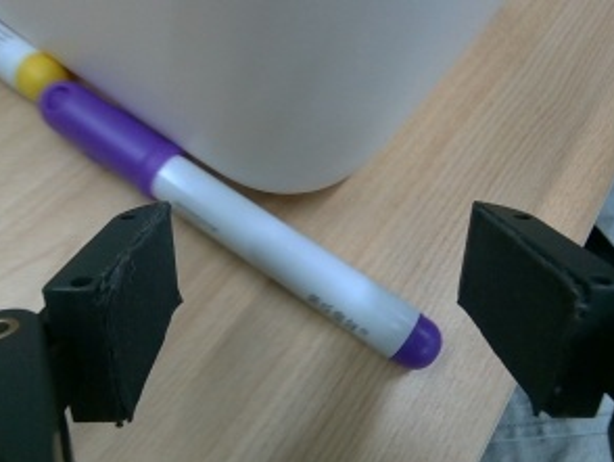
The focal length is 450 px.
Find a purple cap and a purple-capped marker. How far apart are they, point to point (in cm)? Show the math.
Purple cap: at (126, 147), depth ≈ 12.8 cm
Purple-capped marker: at (101, 130), depth ≈ 13.0 cm
Difference across the image ≈ 1.0 cm
Depth difference = 13.0 - 12.8 = 0.2 cm
Total distance = √(difference across the image² + depth difference²) = √(1.0² + 0.2²) = 1.0 cm
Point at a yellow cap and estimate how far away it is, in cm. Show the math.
Pixel: (40, 70)
Edges: (16, 87), (55, 63)
Span in pixels = √((55 - 16)² + (87 - 63)²) = 46 px
Actual span ≈ 1.4 cm
Depth = focal length · actual span / span in pixels = 450 · 1.4 / 46 = 13.7 cm
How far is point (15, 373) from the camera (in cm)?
6.0
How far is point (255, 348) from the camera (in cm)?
12.5
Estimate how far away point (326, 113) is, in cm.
10.0
